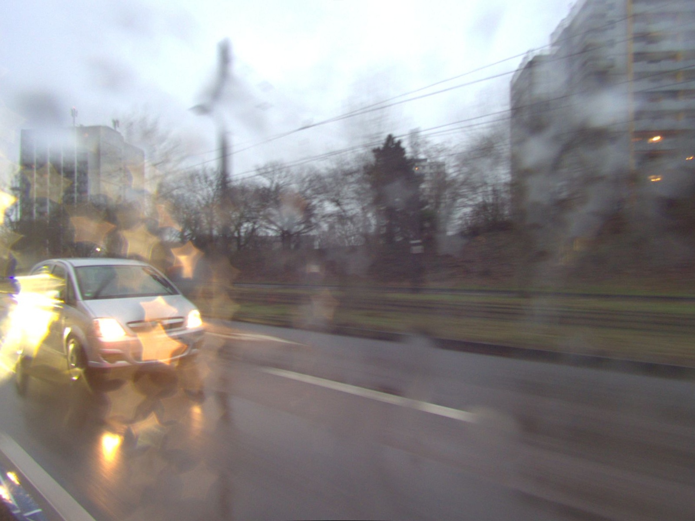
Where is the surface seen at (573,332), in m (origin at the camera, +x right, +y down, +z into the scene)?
(4.40, 1.36, 8.53)

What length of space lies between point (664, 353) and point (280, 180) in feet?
127

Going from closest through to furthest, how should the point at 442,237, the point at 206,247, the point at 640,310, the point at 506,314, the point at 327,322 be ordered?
the point at 327,322 → the point at 506,314 → the point at 640,310 → the point at 442,237 → the point at 206,247

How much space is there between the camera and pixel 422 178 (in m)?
49.1

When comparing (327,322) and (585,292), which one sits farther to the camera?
(585,292)

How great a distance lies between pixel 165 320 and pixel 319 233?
41.1 meters

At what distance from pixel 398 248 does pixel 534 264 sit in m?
14.3

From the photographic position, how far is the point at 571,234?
35.3 meters

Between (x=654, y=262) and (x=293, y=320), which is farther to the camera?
(x=654, y=262)

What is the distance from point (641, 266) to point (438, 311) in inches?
870

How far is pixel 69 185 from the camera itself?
23337 mm

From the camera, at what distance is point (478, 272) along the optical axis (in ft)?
111

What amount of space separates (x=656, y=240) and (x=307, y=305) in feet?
92.1

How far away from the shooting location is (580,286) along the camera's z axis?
28.0 meters

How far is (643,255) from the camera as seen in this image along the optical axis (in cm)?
2944

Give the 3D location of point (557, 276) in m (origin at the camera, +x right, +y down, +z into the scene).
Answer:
(14.46, 1.09, 30.14)

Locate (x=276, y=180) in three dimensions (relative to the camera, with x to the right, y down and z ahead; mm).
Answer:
(-7603, -8392, 46471)

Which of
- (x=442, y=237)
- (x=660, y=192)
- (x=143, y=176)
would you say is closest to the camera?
(x=143, y=176)

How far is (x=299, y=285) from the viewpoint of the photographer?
136 ft

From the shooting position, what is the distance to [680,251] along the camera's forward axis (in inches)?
1132

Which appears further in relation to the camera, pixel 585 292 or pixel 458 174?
pixel 458 174

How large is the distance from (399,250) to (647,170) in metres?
20.5

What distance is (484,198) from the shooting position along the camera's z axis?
34.5 m
